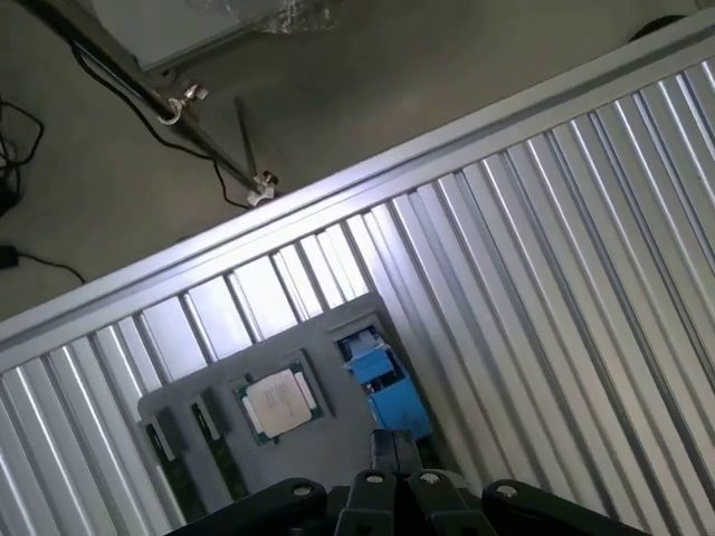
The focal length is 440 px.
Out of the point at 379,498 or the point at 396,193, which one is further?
the point at 396,193

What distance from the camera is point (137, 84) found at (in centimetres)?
36.3

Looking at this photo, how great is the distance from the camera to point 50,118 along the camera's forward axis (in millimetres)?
1232

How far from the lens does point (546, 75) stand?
47.70 inches

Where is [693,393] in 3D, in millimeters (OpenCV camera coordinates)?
(267, 96, 345)

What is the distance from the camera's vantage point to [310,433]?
1.094ft

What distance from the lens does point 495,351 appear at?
13.56 inches

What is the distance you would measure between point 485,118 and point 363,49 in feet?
3.358

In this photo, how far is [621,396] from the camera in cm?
34.4

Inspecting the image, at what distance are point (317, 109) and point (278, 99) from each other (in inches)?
4.48

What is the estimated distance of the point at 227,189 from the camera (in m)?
1.222

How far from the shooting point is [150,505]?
1.114ft

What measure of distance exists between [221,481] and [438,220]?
25.2cm

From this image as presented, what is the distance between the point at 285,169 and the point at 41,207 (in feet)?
2.283

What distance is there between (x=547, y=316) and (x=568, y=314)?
16 mm

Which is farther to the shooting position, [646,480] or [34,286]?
[34,286]

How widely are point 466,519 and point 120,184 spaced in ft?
4.468

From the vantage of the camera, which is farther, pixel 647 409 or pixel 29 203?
pixel 29 203

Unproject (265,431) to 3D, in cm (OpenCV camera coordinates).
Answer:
(-6.6, 11.5, 31.9)

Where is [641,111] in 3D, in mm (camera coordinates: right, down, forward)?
(233, -133, 356)

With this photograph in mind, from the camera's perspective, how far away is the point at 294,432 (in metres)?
0.333

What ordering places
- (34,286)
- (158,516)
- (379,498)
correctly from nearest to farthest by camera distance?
(379,498), (158,516), (34,286)

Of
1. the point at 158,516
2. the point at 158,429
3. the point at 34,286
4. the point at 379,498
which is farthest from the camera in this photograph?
the point at 34,286
